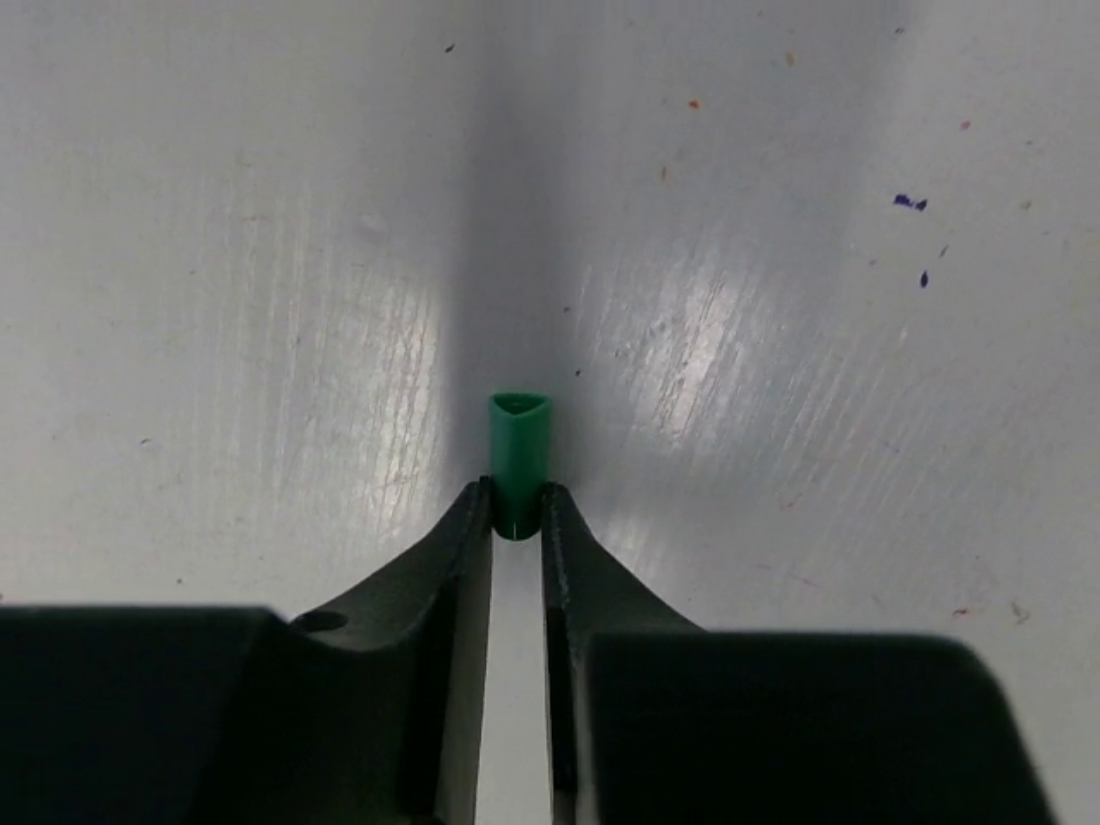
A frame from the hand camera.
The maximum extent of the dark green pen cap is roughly 3.2 cm.
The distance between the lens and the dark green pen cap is 13.5 cm.
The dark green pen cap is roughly 1.1 cm across.
